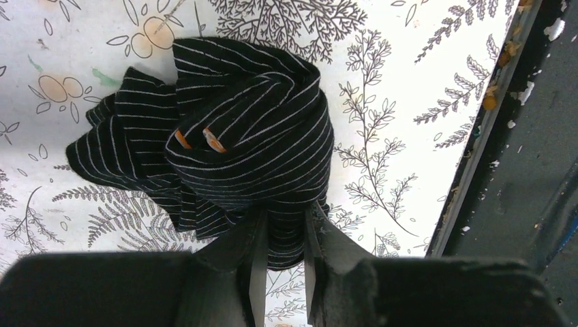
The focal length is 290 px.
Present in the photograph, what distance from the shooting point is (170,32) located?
118 millimetres

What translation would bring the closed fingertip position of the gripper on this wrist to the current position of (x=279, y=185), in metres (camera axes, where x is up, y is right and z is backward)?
(0.012, -0.002, 0.038)

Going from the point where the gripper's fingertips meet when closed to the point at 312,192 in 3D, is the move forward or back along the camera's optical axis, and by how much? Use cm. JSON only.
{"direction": "back", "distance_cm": 2.7}

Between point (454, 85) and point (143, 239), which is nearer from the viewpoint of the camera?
point (454, 85)

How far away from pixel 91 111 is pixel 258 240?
0.349 ft

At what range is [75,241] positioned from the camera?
19.8cm

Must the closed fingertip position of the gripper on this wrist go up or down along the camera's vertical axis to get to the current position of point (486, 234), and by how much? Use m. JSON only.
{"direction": "down", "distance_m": 0.023}

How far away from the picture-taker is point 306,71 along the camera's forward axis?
114mm

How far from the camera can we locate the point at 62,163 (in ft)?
0.522

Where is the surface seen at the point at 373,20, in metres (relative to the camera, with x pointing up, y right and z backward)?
(0.057, 0.032, -0.114)

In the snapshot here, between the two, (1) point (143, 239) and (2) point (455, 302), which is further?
(1) point (143, 239)

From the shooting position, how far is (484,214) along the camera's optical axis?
0.172 meters

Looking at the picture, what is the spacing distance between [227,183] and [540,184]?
0.167 metres

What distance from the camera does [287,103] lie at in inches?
4.10

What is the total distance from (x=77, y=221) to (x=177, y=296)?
0.656 ft

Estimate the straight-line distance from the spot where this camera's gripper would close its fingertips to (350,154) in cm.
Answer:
4.1

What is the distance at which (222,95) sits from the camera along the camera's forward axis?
0.334 ft

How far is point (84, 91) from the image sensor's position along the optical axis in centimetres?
13.4

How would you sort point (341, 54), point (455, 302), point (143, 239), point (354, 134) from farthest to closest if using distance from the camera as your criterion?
point (143, 239) > point (354, 134) > point (341, 54) > point (455, 302)

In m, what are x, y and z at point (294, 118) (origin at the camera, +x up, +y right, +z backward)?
(0.017, 0.001, -0.105)

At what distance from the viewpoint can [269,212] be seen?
122 millimetres

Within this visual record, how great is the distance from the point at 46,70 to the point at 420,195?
195 mm

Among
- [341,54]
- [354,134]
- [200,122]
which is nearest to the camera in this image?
[200,122]

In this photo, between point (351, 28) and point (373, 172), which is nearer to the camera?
point (351, 28)

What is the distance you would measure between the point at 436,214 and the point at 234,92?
14.0cm

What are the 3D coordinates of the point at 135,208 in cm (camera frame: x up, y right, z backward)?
(-2.6, -9.4, -17.8)

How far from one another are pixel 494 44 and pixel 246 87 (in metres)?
0.102
